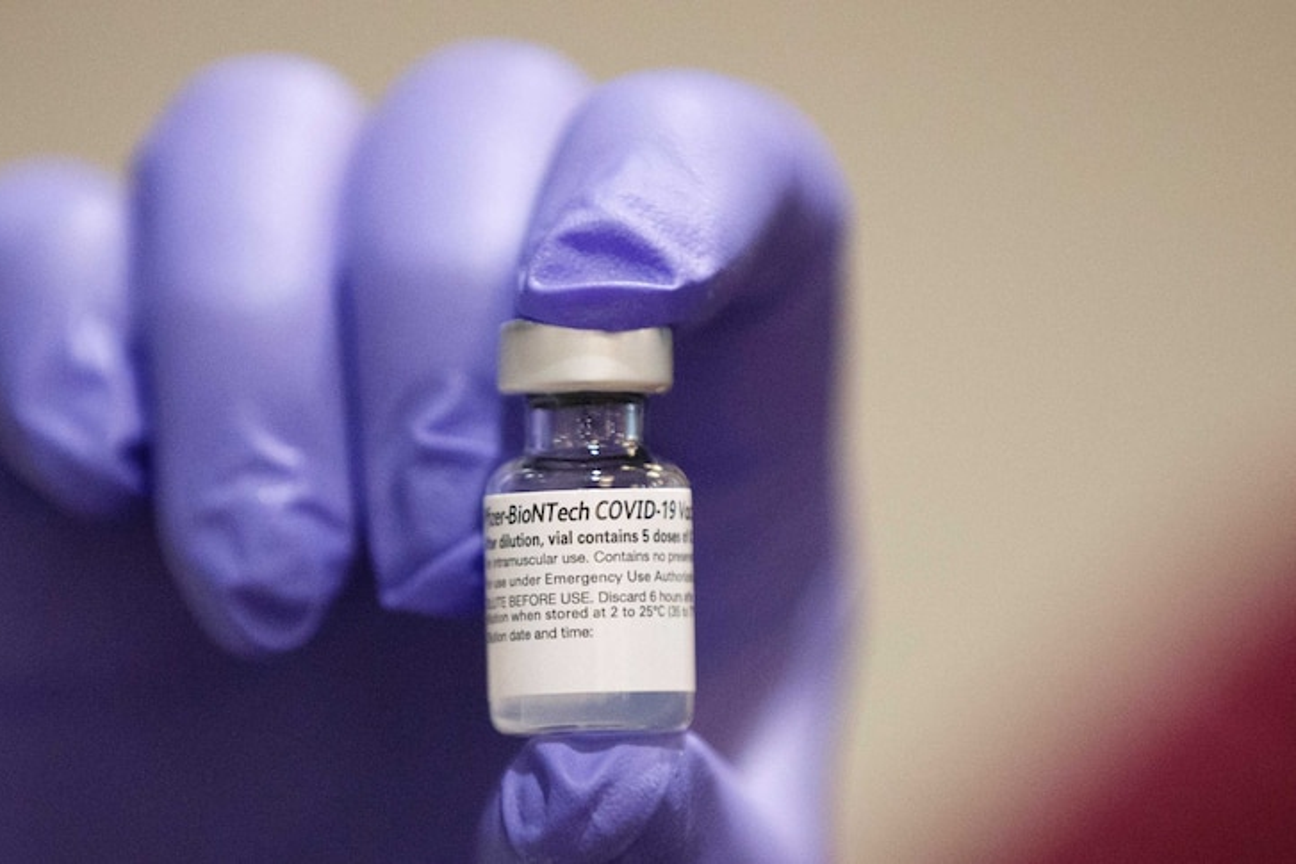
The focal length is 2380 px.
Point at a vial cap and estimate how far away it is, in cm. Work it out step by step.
Location: (583, 360)
Edges: (501, 358), (671, 362)
Apparent span = sqrt((671 - 501)**2 + (362 - 358)**2) = 170 px
Real span ~ 1.3 cm
Distance = focal length * real span / apparent span = 2380 * 1.3 / 170 = 18.2 cm
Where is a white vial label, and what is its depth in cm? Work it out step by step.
Location: (589, 592)
Edges: (485, 640), (692, 542)
Apparent span = sqrt((692 - 485)**2 + (640 - 542)**2) = 229 px
Real span ~ 1.8 cm
Distance = focal length * real span / apparent span = 2380 * 1.8 / 229 = 18.7 cm
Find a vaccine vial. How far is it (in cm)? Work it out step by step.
Location: (589, 542)
Edges: (582, 332), (592, 731)
Apparent span = sqrt((592 - 582)**2 + (731 - 332)**2) = 399 px
Real span ~ 3.1 cm
Distance = focal length * real span / apparent span = 2380 * 3.1 / 399 = 18.5 cm
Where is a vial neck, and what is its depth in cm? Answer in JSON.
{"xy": [585, 424], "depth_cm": 19.6}
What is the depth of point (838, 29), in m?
0.25
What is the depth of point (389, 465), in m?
0.20
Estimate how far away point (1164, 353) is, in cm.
24.6
